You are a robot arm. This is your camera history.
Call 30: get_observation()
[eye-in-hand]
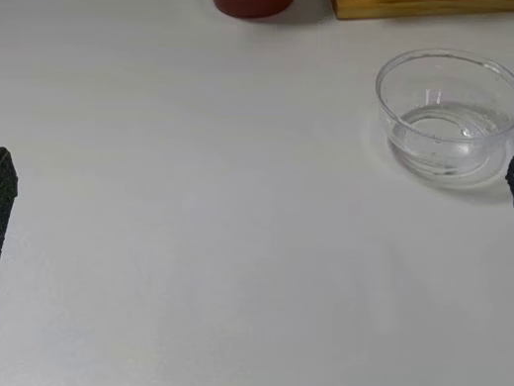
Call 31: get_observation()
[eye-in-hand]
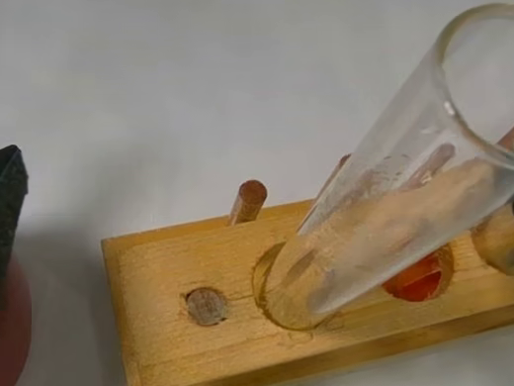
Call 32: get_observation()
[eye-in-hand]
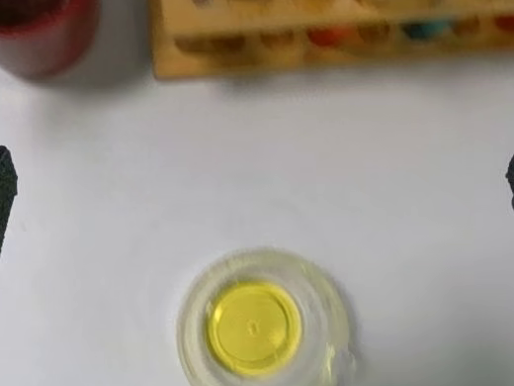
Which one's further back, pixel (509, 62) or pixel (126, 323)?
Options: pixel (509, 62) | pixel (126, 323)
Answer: pixel (509, 62)
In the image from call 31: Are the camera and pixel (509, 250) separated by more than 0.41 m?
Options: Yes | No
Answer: No
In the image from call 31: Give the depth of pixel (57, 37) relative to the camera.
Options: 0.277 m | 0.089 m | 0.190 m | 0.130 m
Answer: 0.277 m
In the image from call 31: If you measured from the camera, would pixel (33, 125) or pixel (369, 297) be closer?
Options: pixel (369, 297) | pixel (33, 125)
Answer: pixel (369, 297)
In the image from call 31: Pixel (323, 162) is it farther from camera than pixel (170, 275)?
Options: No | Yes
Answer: Yes
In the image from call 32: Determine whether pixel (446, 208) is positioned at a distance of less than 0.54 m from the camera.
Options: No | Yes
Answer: Yes
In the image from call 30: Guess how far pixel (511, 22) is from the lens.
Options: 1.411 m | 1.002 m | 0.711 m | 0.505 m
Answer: 0.505 m
